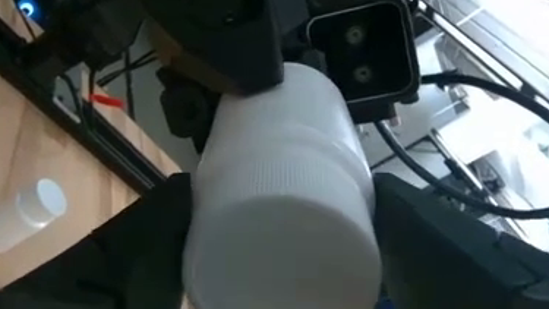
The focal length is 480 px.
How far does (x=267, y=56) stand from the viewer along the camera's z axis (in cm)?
13.4

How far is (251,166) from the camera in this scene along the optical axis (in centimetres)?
9.3

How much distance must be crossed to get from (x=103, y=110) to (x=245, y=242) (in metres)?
0.678

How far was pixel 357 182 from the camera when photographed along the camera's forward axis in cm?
9.9

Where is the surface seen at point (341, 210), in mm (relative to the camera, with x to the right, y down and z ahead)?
(12, 10, 88)

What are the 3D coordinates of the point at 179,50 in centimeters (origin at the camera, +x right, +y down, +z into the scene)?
(-2.9, -3.2, 14.2)

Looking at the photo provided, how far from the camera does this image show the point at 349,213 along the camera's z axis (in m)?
0.089

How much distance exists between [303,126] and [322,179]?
0.76 inches

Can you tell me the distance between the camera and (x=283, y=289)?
93 millimetres

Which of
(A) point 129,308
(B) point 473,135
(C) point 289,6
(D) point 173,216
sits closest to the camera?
(A) point 129,308

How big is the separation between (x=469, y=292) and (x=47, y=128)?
60.0 centimetres

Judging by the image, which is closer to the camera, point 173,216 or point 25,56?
point 173,216

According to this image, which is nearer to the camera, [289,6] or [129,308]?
[129,308]

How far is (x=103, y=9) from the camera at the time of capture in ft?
1.711

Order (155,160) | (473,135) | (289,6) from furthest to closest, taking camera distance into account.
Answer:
(473,135) → (155,160) → (289,6)

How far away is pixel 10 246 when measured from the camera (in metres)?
0.412

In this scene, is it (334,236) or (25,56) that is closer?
(334,236)

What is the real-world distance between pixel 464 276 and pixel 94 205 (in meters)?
0.580

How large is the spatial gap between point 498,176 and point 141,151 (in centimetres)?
463.9

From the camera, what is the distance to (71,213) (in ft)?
1.767

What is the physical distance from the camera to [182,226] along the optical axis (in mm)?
90

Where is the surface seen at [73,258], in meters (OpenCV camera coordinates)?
(-0.028, 0.014, 0.066)

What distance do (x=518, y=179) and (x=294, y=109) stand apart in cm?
511.5
